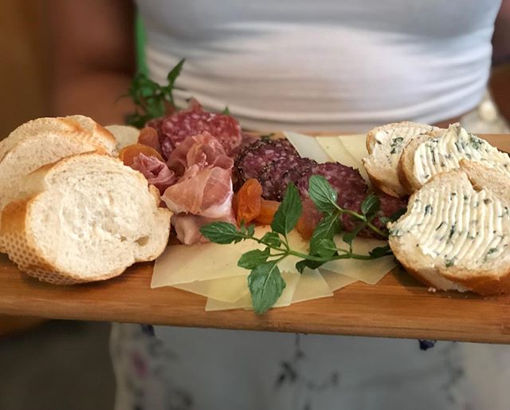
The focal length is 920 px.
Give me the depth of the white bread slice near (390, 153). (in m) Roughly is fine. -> It's about 0.61 m away.
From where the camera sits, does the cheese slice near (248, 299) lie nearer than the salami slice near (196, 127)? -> Yes.
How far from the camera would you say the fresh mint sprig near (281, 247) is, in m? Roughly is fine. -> 0.57 m from the camera.
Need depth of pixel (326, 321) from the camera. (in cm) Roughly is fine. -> It's roughly 52 cm from the lens.
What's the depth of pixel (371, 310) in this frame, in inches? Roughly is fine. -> Its depth is about 21 in.
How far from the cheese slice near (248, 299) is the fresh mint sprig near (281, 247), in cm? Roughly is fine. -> About 5 cm.
